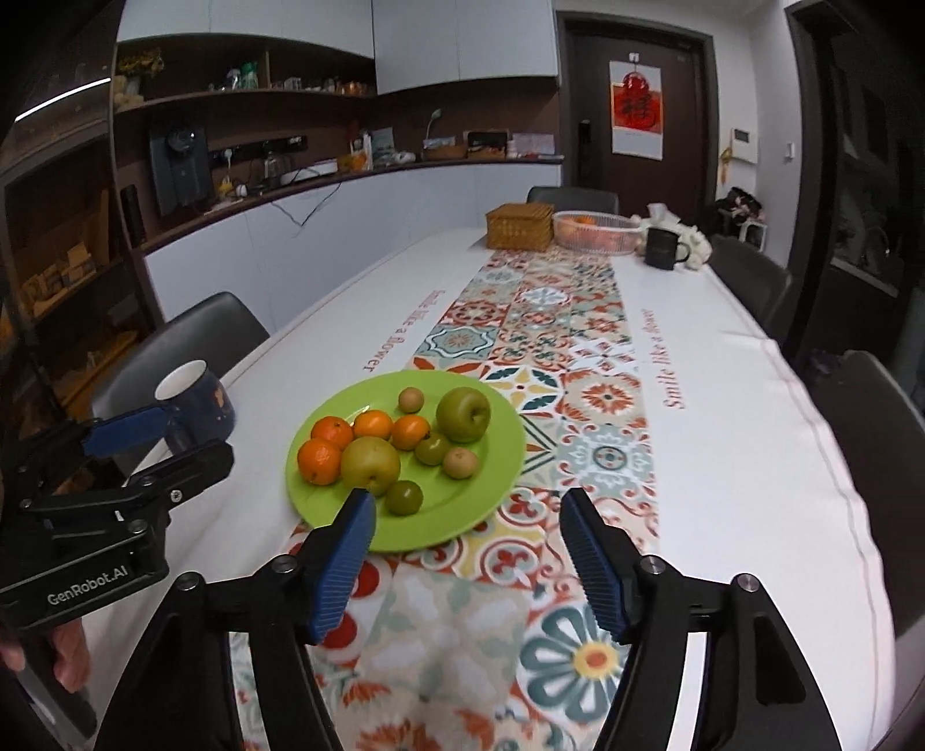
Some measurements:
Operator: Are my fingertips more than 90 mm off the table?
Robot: Yes
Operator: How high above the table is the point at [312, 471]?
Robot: 40 mm
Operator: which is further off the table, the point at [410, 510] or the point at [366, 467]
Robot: The point at [366, 467]
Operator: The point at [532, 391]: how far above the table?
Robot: 0 mm
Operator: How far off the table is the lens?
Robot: 246 mm
